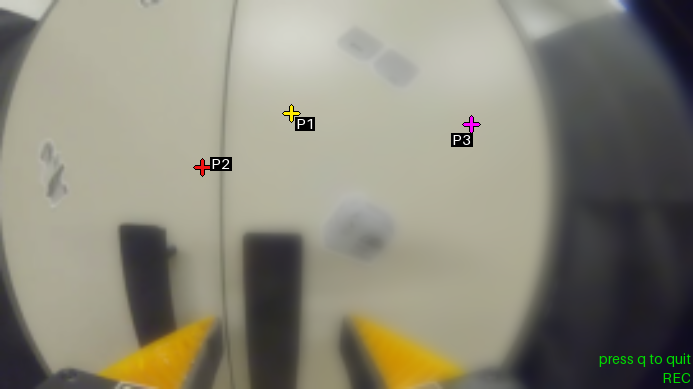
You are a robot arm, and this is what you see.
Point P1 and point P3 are 127 millimeters apart.
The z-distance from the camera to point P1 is 166 millimeters.
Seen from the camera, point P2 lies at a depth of 154 millimeters.
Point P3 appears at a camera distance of 188 millimeters.
